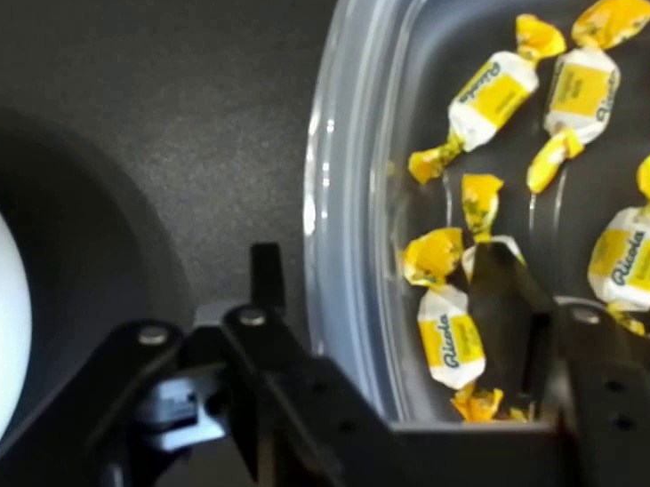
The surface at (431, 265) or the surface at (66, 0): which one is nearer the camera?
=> In the depth comparison of the surface at (431, 265) and the surface at (66, 0), the closer one is the surface at (431, 265).
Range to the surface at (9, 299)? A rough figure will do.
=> The distance from the camera to the surface at (9, 299) comes out to 17 cm.
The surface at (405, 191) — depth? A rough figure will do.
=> From the lens, the surface at (405, 191) is about 19 cm away.
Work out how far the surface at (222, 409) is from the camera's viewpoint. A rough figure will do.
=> From the lens, the surface at (222, 409) is about 12 cm away.
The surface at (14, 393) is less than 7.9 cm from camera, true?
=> no
